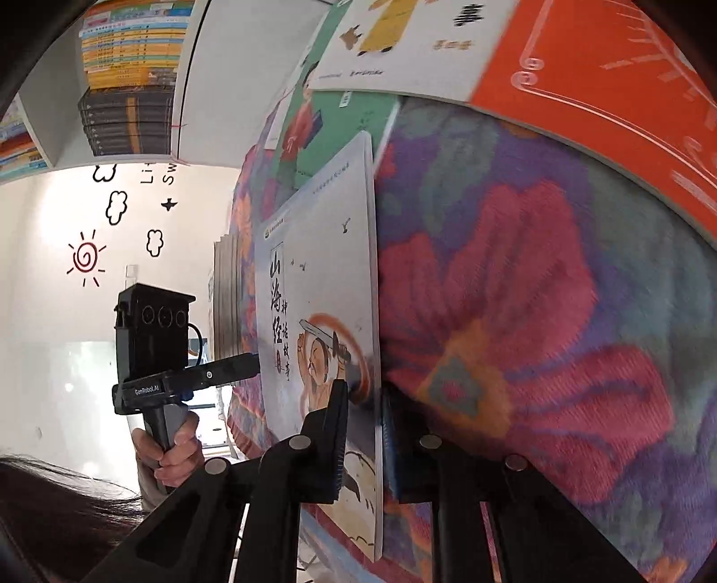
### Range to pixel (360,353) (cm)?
12.7 cm

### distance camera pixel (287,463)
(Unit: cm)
6.8 cm

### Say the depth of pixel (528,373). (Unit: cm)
6.3 cm

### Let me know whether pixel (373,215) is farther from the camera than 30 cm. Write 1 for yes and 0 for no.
0

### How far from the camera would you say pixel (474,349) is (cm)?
7.9 cm

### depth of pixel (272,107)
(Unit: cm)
36.4 cm

